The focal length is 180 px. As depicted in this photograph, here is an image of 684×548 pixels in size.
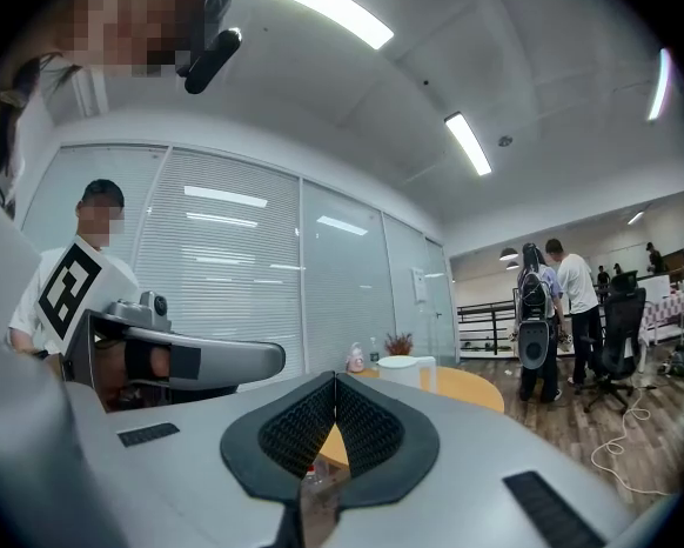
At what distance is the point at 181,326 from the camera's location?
0.76 meters

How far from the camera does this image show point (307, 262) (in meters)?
1.32

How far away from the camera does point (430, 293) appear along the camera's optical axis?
2.48m

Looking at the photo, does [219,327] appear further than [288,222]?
No

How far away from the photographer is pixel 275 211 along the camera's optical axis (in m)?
1.26

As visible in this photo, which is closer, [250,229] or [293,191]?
[250,229]

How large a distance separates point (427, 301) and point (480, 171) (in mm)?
1957

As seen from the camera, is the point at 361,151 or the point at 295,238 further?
the point at 361,151

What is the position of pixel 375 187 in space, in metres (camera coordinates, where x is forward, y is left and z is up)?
(2.163, -0.432, 1.115)

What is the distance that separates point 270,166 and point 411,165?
97.27 inches

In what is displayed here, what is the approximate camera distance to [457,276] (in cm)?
531.5

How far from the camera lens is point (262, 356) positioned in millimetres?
111

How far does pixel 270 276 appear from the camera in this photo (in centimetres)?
114.2

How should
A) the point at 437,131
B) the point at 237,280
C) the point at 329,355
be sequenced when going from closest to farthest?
the point at 237,280, the point at 329,355, the point at 437,131

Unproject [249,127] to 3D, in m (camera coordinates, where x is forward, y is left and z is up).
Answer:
(1.268, 0.832, 1.359)

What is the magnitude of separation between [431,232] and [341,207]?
202.5 cm

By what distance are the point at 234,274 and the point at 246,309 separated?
0.763ft

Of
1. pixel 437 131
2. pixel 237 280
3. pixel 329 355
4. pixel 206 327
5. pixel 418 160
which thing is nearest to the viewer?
pixel 206 327

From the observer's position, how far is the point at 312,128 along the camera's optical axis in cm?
173.6

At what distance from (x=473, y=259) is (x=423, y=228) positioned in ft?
11.51

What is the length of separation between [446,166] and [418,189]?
649mm

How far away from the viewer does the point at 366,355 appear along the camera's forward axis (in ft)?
4.82

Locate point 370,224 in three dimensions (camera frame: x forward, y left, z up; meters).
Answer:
(1.914, -0.317, 0.551)
